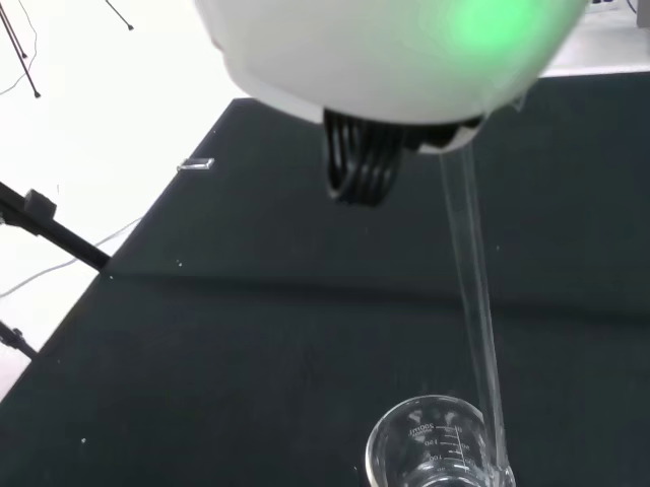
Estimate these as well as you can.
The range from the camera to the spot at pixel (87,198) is 2196 mm.
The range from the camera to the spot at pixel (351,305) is 525 mm.
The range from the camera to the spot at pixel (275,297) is 555 mm.
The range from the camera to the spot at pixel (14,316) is 1837 mm.
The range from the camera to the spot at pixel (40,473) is 480 mm.
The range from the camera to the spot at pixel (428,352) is 471 mm.
